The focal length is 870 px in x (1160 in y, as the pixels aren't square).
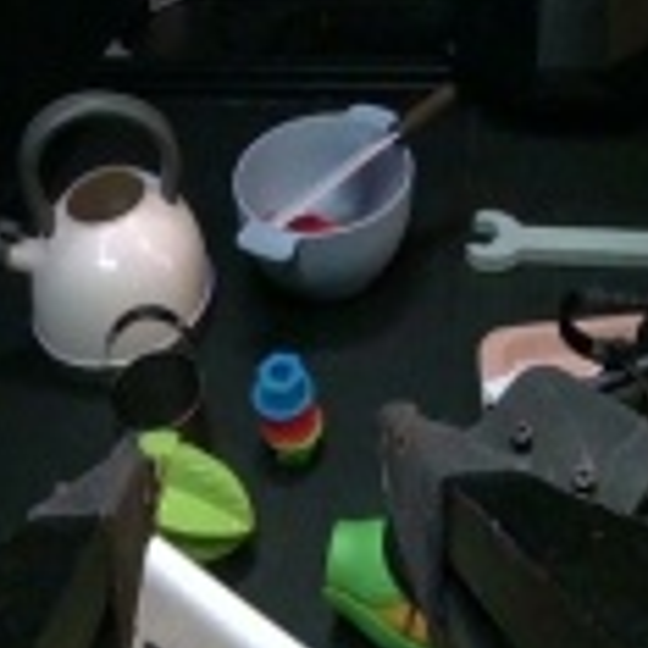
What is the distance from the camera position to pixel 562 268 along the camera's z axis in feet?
2.099

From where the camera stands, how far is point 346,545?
0.436m

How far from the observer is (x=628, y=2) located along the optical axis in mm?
772

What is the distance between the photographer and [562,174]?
0.715m

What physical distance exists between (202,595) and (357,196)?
0.407 m

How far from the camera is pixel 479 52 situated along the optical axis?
0.818 metres

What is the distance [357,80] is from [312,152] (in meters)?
0.162

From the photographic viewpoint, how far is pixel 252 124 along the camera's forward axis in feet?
2.657

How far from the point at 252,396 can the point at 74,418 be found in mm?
123

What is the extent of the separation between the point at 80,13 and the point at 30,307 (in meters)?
0.333

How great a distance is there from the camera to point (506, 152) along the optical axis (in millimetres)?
740

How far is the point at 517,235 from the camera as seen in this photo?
2.165ft

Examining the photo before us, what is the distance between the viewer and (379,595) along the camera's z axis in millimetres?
422

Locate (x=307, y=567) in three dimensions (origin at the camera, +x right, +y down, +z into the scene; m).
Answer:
(-0.010, 0.104, 0.493)

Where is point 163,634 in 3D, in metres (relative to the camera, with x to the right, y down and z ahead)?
(-0.062, 0.089, 0.327)

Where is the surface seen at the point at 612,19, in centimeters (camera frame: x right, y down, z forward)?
(24.7, -19.7, 76.9)

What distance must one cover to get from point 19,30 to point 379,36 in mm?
358
